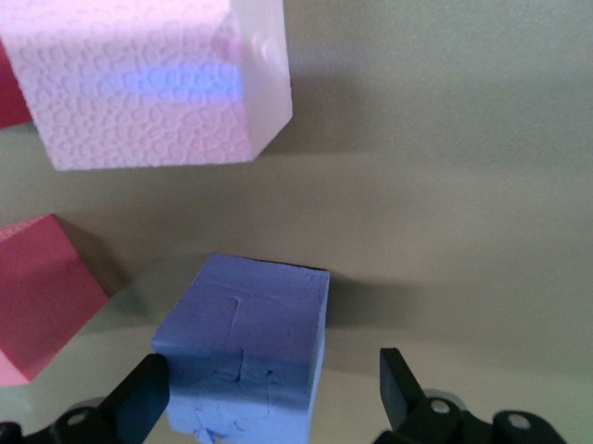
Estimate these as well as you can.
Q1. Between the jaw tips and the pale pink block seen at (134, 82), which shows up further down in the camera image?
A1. In the camera image, the jaw tips appear further down.

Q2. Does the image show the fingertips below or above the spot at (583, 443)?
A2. In the image, the fingertips are above the spot at (583, 443).

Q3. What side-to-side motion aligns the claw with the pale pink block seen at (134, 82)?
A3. Around 0.029 m left.

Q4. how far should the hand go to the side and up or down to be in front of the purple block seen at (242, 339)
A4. Go 0.011 m left and 0.019 m up.

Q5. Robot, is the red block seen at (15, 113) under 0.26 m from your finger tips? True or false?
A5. True

